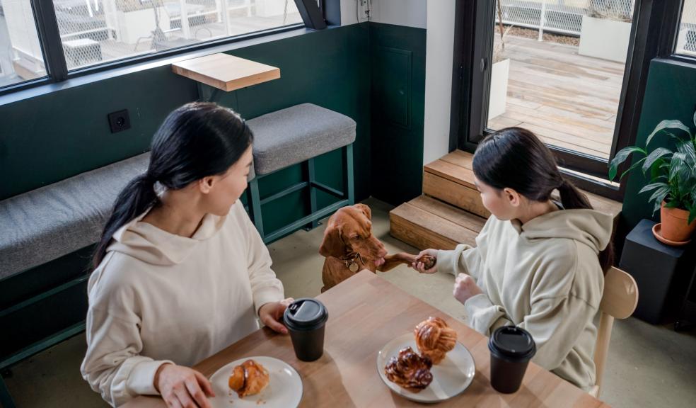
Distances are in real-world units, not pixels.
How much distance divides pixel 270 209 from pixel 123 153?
916 millimetres

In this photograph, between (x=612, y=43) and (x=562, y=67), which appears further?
(x=562, y=67)

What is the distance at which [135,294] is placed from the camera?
1.30 m

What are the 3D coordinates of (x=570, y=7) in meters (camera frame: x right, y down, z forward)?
(1.20, -1.06, 3.28)

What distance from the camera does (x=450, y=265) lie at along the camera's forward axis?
1.80 metres

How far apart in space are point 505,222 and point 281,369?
0.76 m

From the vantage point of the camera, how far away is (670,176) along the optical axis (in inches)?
91.7

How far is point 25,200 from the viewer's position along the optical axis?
7.86 ft

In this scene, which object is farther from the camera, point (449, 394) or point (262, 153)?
point (262, 153)

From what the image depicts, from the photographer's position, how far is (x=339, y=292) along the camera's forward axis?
1.52 metres

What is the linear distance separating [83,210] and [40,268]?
19.7 inches

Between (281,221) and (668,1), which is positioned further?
(281,221)

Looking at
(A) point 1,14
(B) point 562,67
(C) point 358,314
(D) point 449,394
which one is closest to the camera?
(D) point 449,394

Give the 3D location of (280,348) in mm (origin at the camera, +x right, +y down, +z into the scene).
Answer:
(-151, 322, 1348)

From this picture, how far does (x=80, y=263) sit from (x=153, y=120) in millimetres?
719

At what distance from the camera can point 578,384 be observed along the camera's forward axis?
1.52 m

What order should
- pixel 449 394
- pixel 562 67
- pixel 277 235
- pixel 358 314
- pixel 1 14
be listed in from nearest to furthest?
pixel 449 394, pixel 358 314, pixel 1 14, pixel 277 235, pixel 562 67

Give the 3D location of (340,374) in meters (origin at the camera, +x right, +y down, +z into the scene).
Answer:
(-0.02, 0.35, 1.26)

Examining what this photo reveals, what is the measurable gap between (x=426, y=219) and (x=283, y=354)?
203 cm

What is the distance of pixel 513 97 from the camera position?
4.38 metres

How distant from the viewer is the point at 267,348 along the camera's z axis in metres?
1.35

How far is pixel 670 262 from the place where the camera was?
2475 millimetres

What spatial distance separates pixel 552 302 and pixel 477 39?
7.30 feet
